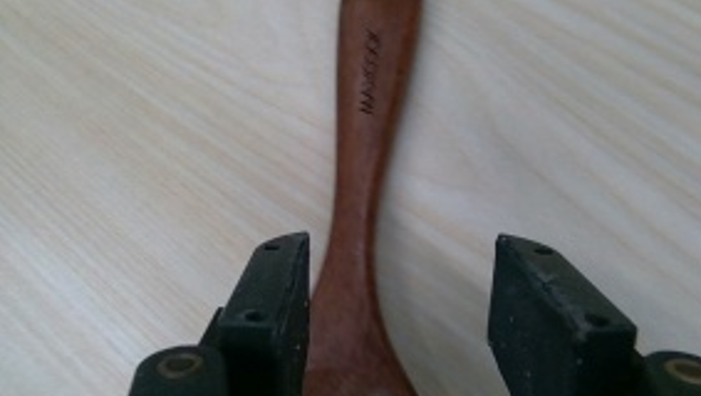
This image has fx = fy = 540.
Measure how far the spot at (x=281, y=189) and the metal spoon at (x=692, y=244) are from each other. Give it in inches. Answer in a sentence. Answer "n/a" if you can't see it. n/a
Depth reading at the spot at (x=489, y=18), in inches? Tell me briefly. Close to 6.5 inches.
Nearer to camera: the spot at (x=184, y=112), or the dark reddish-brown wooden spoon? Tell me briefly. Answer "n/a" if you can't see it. The dark reddish-brown wooden spoon, it seems.
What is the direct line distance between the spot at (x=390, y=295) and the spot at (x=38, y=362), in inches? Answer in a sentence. They're about 4.1 inches apart.
